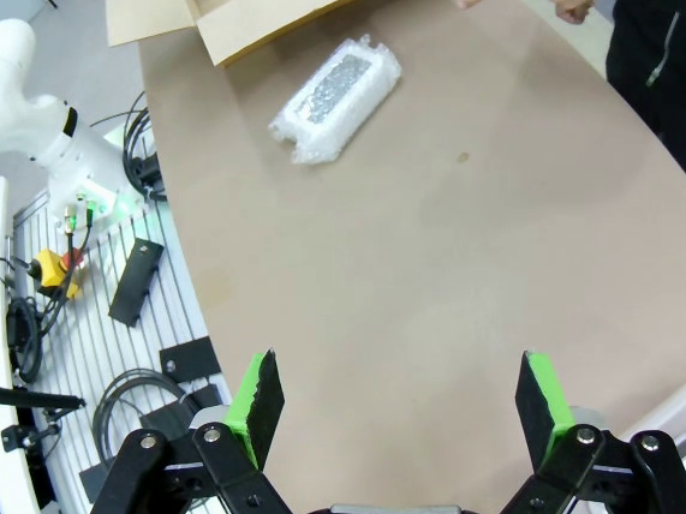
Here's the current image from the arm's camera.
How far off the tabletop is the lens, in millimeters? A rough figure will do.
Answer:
441 millimeters
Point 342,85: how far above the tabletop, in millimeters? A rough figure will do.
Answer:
53 millimeters
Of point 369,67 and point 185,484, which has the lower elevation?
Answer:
point 369,67
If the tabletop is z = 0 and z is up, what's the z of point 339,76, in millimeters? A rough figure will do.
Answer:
54 millimeters
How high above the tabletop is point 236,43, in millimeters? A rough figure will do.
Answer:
113 millimeters
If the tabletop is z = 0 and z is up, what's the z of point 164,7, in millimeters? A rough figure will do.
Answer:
111 millimeters
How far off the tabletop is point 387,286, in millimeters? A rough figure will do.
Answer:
0 millimeters
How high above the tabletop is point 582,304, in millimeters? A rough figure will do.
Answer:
0 millimeters
